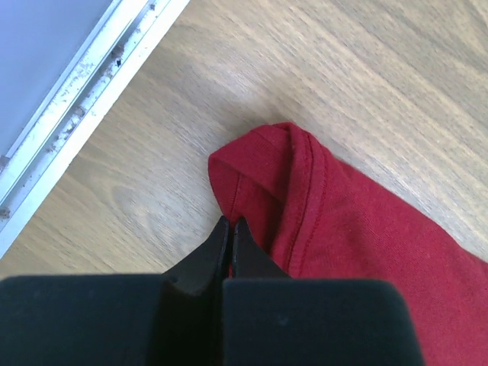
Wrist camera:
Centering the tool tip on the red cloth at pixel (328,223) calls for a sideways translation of 5 cm right.
